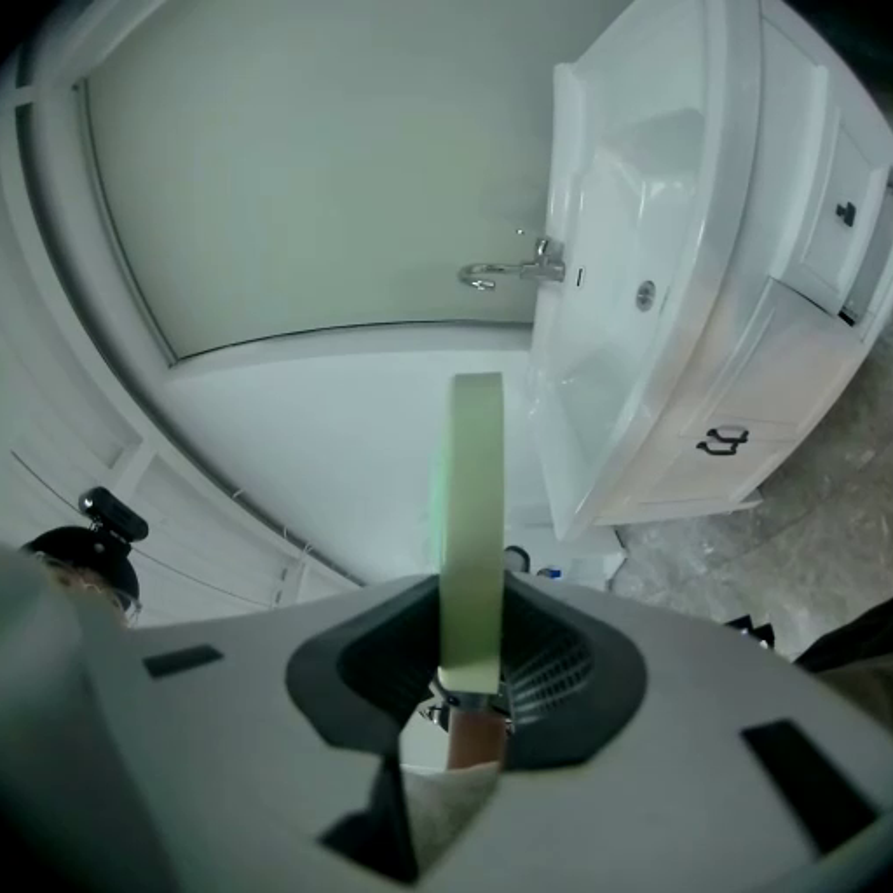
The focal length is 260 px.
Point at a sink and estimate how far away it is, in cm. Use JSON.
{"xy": [630, 349], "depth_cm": 53.7}
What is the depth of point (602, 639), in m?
0.056
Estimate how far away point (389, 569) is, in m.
2.972
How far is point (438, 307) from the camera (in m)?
0.843
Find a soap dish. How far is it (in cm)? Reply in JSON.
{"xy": [473, 506], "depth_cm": 9.7}
